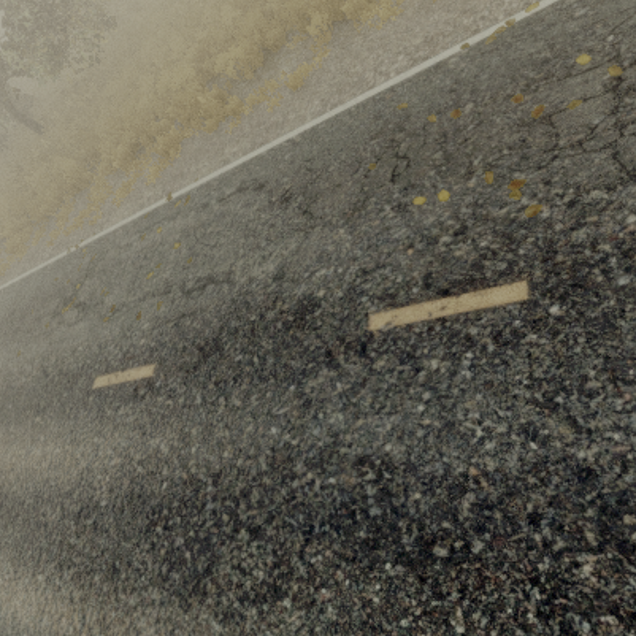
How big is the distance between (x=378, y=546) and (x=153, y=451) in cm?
336

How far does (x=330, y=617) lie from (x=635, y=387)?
110 inches

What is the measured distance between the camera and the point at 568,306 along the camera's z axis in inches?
146

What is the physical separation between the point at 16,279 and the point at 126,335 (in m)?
7.12

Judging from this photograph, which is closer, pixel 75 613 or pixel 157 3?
pixel 75 613

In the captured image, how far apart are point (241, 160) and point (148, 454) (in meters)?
4.76

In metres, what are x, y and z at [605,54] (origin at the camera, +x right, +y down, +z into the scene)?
(2.65, -2.43, 4.54)

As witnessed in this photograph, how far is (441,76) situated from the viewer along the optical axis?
597cm

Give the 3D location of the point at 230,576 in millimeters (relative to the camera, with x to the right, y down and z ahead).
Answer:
(-786, 2358, 4704)

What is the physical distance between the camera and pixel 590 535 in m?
3.05

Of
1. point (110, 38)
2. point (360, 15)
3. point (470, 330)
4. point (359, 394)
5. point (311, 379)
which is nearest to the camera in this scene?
point (470, 330)

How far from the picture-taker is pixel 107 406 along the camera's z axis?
7332mm

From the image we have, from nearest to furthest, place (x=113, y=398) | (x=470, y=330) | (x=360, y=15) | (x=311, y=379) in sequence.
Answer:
1. (x=470, y=330)
2. (x=311, y=379)
3. (x=113, y=398)
4. (x=360, y=15)

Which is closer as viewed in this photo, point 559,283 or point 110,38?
point 559,283

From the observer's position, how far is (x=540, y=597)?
3094mm

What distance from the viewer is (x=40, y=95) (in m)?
22.7

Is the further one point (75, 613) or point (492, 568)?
point (75, 613)

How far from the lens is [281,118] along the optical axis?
27.7ft

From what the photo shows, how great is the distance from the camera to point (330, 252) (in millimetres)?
5711

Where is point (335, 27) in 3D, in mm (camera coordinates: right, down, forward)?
(317, -4987, 8654)

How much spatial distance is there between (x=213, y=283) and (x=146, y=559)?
11.2ft

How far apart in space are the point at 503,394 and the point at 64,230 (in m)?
12.3

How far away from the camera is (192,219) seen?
329 inches
